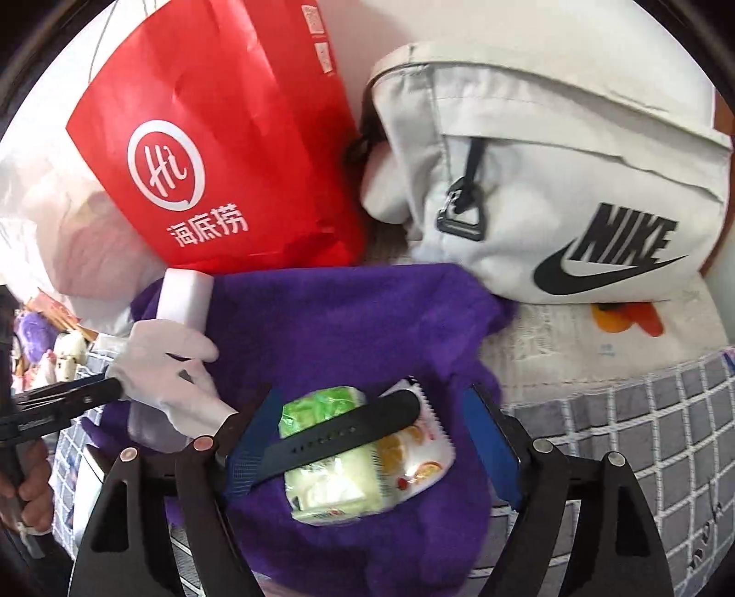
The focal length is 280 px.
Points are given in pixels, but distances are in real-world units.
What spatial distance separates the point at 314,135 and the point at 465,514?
23.0 centimetres

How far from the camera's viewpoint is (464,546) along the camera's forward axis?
91 millimetres

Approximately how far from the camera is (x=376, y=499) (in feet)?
0.386

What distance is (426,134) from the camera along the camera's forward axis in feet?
0.470

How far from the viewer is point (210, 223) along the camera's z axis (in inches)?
7.70

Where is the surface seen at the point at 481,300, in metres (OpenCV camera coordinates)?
(0.065, -0.008, 0.163)

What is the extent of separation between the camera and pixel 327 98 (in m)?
0.164

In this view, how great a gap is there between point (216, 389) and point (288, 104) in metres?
0.218

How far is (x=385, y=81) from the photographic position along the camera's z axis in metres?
0.125

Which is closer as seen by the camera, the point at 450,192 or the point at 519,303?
the point at 450,192

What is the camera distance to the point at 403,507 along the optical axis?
0.407 feet

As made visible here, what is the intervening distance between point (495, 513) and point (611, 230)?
0.182 meters

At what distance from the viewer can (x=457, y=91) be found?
0.114 metres

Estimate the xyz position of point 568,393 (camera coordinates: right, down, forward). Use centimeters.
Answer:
(12.8, 5.3, 14.9)

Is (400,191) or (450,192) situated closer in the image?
(450,192)

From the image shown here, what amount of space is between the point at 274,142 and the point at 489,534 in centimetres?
26.2

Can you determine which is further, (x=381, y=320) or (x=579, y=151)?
(x=381, y=320)

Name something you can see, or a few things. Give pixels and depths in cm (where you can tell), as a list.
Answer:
- checked cover (643,413)
- glove (175,363): 18.8 cm
- packet (336,478): 12.6 cm
- grey Nike bag (574,184): 11.7 cm
